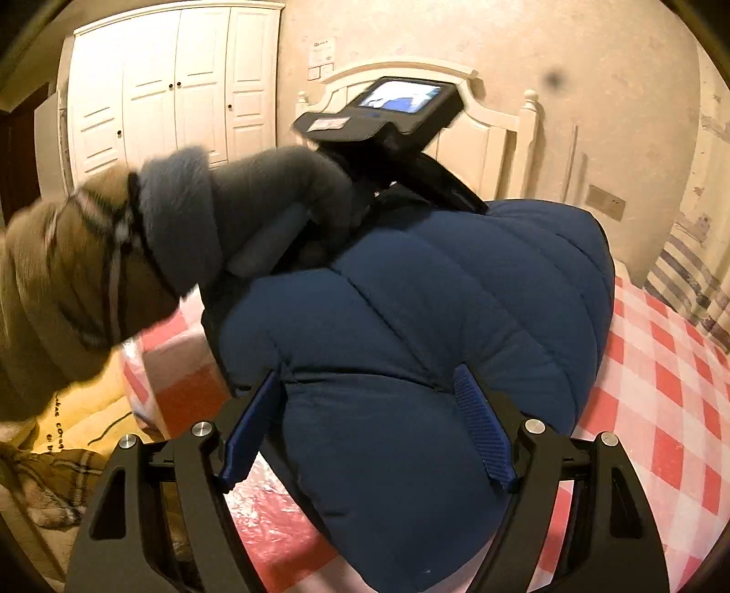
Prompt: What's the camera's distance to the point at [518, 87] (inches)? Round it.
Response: Approximately 33 in.

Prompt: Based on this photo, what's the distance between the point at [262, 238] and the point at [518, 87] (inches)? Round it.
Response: 53 in or so.

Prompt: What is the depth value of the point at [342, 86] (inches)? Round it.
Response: The depth is 55 in.

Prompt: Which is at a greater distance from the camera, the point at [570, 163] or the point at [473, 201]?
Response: It's the point at [570, 163].

